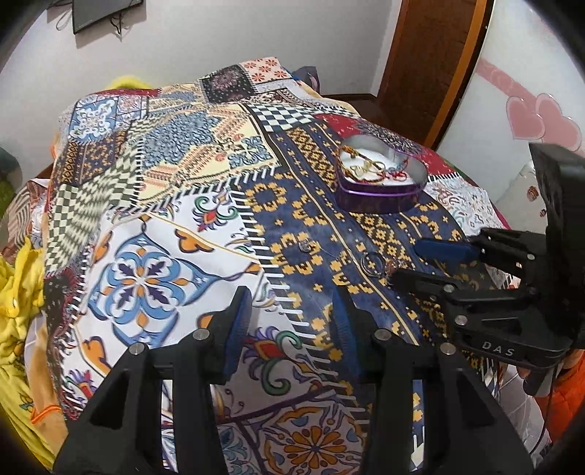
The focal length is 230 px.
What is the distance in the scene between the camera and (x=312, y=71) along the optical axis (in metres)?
1.142

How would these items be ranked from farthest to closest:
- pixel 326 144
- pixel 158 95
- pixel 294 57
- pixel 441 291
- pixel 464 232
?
1. pixel 294 57
2. pixel 158 95
3. pixel 326 144
4. pixel 464 232
5. pixel 441 291

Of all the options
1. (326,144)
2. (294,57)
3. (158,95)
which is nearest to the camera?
(326,144)

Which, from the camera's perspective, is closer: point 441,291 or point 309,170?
point 441,291

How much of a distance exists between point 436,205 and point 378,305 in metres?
0.135

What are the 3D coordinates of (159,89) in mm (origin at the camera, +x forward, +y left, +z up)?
(494, 415, 454)

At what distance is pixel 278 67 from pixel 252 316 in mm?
755

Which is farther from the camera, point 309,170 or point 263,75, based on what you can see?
point 263,75

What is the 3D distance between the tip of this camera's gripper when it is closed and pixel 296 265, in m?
0.045

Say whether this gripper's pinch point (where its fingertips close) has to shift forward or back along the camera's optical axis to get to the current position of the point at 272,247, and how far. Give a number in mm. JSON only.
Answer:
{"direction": "forward", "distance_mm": 53}

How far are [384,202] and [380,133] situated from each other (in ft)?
0.551

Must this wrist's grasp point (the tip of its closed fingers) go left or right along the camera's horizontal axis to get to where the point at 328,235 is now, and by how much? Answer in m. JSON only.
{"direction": "right", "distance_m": 0.030}

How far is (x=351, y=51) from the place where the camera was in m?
1.319

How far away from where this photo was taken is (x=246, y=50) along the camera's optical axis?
1.006 m

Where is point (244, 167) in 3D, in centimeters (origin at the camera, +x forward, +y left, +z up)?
(23.9, 5.5, 7.7)

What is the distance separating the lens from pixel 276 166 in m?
0.244

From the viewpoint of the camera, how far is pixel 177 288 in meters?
0.137

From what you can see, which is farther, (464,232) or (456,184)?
(456,184)

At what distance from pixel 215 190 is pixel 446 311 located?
0.224 meters

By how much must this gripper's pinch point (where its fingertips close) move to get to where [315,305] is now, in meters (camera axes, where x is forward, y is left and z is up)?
(0.021, -0.016, -0.014)

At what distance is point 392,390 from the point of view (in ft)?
0.162

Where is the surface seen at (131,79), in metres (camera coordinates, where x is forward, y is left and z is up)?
(0.744, 0.883, 0.852)

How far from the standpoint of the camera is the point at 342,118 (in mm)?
318

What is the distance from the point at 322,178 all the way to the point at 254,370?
196 millimetres

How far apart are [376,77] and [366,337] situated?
91.47 inches

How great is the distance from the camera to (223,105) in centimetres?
32.4

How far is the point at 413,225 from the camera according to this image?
0.191 metres
